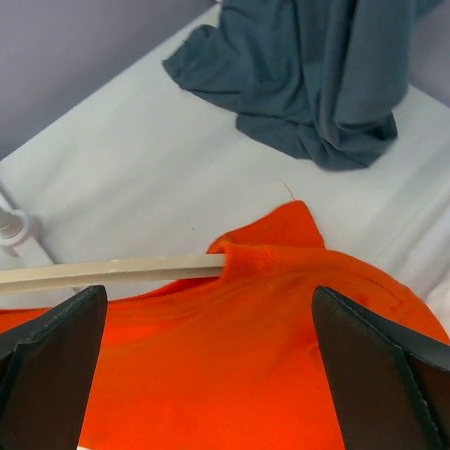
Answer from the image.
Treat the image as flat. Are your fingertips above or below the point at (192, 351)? above
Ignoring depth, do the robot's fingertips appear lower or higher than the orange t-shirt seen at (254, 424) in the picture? higher
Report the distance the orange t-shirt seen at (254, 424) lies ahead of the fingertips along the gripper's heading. 1.1 in
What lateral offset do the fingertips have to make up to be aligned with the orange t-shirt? right by 1.6 in
